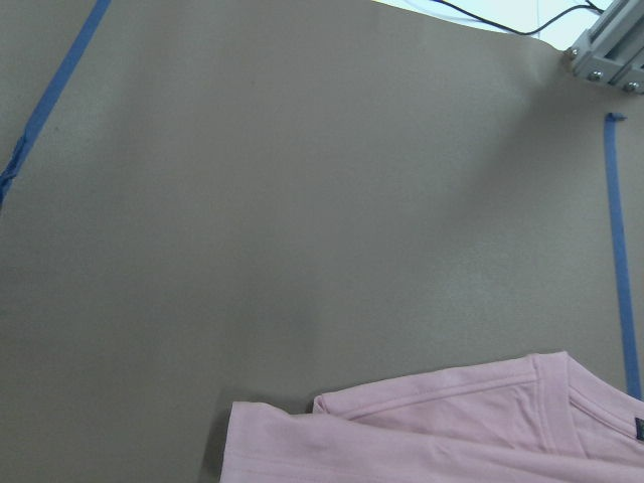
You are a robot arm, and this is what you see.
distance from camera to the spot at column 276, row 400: 25.1 centimeters
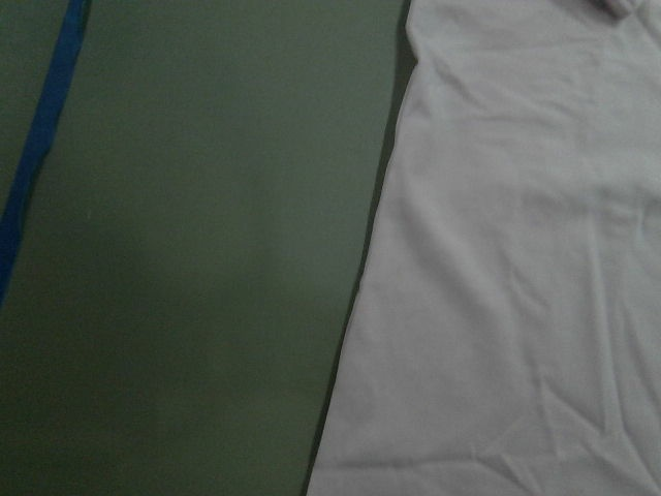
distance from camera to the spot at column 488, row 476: 21.0 centimeters
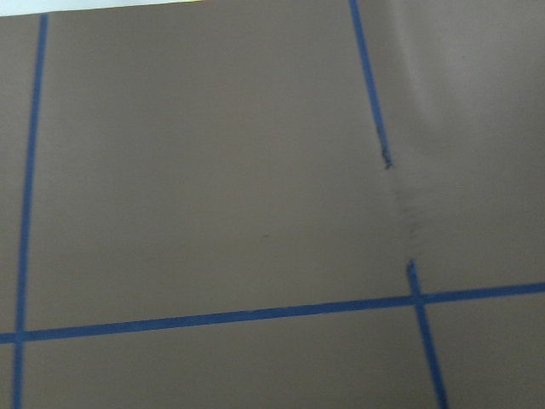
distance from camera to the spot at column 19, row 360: 39.2 centimeters
